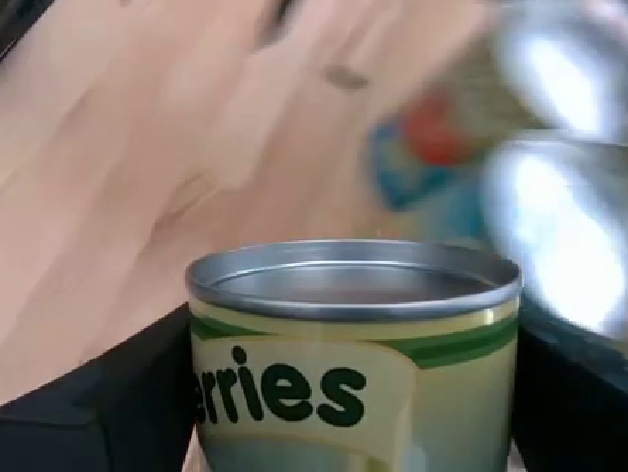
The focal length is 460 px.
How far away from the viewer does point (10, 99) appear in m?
0.32

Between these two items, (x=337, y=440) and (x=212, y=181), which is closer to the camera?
(x=337, y=440)

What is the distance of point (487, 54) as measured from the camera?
17.4cm

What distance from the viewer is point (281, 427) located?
0.07 meters

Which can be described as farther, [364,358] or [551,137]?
[551,137]

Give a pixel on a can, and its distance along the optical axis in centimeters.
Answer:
[352,356], 6.8 centimeters

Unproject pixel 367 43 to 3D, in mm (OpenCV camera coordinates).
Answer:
(55, -197, 473)

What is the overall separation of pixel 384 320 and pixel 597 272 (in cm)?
11.3

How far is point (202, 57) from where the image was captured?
15.31 inches

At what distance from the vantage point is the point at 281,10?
1.443ft

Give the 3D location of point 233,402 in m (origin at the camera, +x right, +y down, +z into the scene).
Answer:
(-0.013, 0.028, 0.076)

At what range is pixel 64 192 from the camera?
313 millimetres

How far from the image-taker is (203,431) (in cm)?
8.4

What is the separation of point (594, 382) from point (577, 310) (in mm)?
77

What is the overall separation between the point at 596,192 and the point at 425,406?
127mm

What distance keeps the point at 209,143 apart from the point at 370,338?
32.8cm

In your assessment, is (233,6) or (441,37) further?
(441,37)

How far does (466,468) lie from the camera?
7.5cm
